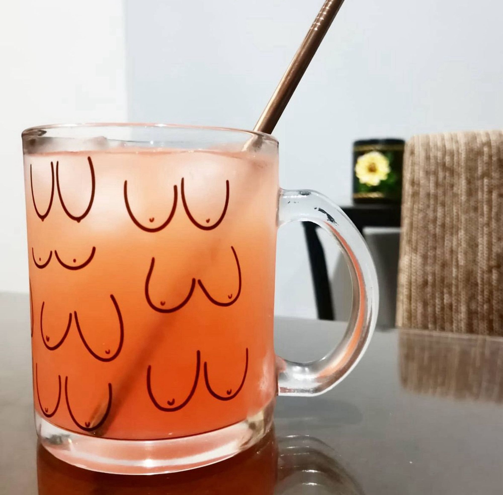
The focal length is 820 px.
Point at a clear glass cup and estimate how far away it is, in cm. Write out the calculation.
Pixel: (166, 292)
Opposite edges: (156, 126), (178, 468)
Span in the image = √((178 - 156)² + (468 - 126)²) = 343 px
True span ≈ 10.3 cm
Distance from the camera = focal length · true span / span in the image = 820 · 10.3 / 343 = 24.6 cm
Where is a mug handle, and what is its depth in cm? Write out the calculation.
Pixel: (361, 296)
Opposite edges: (329, 388), (331, 201)
Span in the image = √((331 - 329)² + (388 - 201)²) = 187 px
True span ≈ 6.5 cm
Distance from the camera = focal length · true span / span in the image = 820 · 6.5 / 187 = 28.5 cm
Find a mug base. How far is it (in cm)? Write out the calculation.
Pixel: (153, 448)
Opposite edges: (50, 452), (268, 430)
Span in the image = √((268 - 50)² + (452 - 430)²) = 219 px
True span ≈ 6.6 cm
Distance from the camera = focal length · true span / span in the image = 820 · 6.6 / 219 = 24.7 cm
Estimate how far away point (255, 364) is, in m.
0.265
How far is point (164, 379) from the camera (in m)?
0.244
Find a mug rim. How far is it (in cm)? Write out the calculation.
Pixel: (141, 124)
Opposite edges: (23, 130), (276, 140)
Span in the image = √((276 - 23)² + (140 - 130)²) = 253 px
True span ≈ 7.6 cm
Distance from the camera = focal length · true span / span in the image = 820 · 7.6 / 253 = 24.6 cm
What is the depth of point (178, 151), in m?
0.242
